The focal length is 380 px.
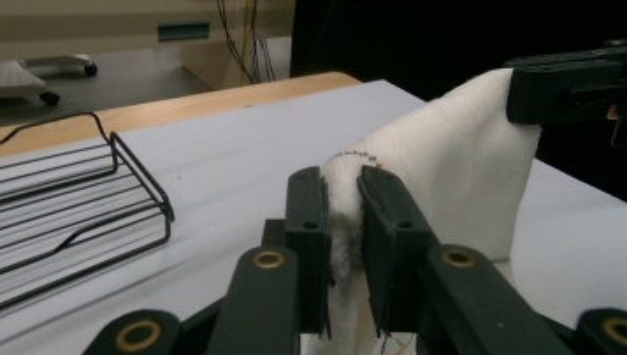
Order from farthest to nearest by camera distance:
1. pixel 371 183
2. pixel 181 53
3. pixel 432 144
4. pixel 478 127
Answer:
pixel 181 53, pixel 478 127, pixel 432 144, pixel 371 183

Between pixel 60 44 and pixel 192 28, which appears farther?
pixel 192 28

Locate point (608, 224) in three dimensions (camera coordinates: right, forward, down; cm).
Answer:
(32.0, 42.0, 5.1)

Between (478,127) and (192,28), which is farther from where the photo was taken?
(192,28)

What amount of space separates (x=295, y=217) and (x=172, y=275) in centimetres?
22.4

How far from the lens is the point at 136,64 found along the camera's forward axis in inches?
79.91

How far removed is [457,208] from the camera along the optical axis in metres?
0.152

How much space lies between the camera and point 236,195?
357mm

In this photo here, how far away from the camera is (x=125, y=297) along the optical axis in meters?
0.251

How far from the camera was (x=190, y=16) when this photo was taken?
143.5 centimetres

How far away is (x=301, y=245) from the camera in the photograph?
77mm

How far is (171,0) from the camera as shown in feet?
4.458

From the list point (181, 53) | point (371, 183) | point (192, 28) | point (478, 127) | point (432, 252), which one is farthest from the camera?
point (181, 53)

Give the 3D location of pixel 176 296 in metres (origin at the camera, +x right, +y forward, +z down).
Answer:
(-0.095, 0.260, 0.082)

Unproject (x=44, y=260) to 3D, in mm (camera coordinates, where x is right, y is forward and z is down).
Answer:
(-191, 263, 59)

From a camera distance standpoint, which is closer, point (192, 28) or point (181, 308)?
point (181, 308)

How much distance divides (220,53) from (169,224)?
5.353 ft

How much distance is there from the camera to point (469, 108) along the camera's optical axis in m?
0.154

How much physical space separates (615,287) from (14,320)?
0.462 metres

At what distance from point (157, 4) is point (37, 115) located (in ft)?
2.200

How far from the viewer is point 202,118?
46.3 centimetres

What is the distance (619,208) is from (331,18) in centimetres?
121.0

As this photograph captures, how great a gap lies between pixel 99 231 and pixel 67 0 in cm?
121.8
